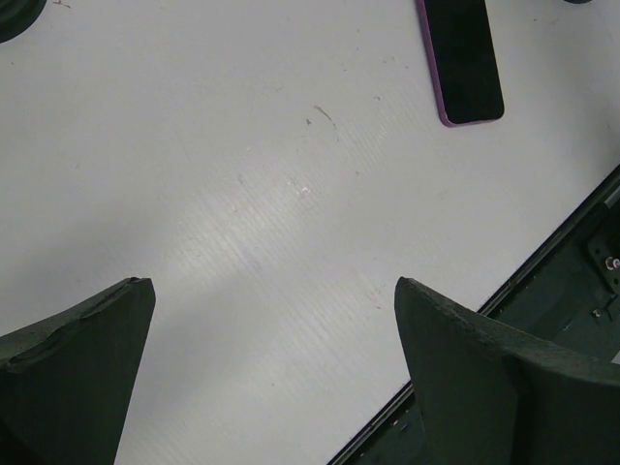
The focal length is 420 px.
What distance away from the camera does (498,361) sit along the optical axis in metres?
0.081

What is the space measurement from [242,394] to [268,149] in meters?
0.197

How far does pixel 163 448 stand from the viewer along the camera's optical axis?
0.988 ft

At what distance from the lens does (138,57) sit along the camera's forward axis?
1.032ft

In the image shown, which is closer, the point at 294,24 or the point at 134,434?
the point at 134,434

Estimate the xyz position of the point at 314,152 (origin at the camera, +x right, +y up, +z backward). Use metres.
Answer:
(0.003, 0.068, -0.360)

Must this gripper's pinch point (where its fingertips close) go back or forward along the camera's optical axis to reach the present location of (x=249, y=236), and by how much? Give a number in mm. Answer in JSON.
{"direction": "forward", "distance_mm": 187}

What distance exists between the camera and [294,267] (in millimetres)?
347

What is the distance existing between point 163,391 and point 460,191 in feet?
1.034

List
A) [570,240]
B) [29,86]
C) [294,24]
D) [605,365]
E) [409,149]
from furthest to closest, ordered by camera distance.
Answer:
[570,240], [409,149], [294,24], [29,86], [605,365]

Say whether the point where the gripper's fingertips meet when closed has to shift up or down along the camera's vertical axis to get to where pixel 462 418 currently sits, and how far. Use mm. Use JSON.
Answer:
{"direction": "down", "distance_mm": 22}

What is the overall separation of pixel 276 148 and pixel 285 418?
220 millimetres

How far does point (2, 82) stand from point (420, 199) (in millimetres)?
347

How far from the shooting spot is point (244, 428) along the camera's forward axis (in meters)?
0.323

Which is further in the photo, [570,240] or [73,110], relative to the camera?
[570,240]

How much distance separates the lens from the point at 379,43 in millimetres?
390

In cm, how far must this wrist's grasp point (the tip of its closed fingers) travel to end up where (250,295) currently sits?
19.0

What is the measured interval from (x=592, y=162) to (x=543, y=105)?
85mm

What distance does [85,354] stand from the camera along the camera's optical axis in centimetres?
9.5

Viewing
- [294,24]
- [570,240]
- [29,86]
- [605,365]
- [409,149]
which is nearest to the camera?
[605,365]

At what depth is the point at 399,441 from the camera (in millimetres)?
370

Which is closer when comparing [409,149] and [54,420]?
[54,420]

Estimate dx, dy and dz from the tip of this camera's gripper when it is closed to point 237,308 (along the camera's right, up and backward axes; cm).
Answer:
(-4.3, -4.0, -17.9)

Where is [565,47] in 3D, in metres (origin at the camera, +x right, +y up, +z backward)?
(0.272, 0.197, -0.470)

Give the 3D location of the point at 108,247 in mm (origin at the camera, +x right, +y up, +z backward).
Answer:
(-148, -11, -298)

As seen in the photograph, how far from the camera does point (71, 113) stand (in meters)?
0.295

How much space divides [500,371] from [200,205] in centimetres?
27.5
